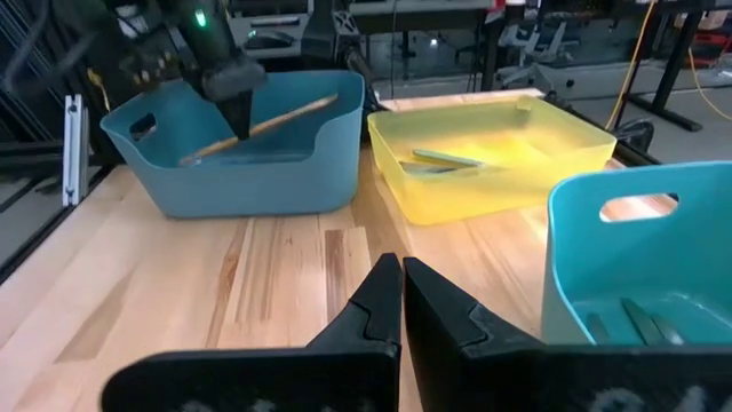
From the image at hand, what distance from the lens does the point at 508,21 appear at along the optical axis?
6.925ft

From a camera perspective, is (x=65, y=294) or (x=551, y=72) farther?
(x=551, y=72)

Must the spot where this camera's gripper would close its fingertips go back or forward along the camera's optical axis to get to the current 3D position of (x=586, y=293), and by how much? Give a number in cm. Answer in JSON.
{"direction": "forward", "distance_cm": 19.4}

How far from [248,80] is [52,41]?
0.323m

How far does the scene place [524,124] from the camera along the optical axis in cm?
56.5

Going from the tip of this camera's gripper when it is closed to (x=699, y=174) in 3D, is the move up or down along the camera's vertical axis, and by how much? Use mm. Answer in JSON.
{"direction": "up", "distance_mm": 40}

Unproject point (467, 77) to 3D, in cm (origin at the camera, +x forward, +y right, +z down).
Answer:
(348.1, 87.9, -120.3)

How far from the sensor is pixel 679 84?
3183mm

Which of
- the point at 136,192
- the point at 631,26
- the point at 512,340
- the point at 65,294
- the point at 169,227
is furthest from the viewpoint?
the point at 631,26

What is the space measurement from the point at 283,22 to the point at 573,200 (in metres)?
1.122

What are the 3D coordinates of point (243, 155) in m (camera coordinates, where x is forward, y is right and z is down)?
(0.556, -0.196, -0.075)

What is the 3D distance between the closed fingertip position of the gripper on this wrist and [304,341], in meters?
0.217

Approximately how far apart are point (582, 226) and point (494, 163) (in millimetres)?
261

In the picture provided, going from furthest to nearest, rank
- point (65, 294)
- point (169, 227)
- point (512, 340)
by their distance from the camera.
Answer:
point (169, 227) > point (65, 294) > point (512, 340)

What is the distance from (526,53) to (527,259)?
10.892 feet

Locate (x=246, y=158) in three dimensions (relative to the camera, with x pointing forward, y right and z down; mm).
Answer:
(553, -190, -70)

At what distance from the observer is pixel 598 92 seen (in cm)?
320.0

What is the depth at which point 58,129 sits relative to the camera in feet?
7.328

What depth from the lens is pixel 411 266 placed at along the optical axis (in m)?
0.096

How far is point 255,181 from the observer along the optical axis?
0.390 m

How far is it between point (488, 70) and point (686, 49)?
1.371 meters

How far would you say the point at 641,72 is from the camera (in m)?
3.325

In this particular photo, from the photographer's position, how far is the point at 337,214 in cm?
43.6

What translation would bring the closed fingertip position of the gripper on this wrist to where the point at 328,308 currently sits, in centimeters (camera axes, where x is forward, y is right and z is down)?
(21.2, -4.9, 7.1)

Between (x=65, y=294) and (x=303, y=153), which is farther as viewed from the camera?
(x=303, y=153)

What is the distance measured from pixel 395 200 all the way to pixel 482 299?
0.568ft

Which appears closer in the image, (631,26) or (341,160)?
(341,160)
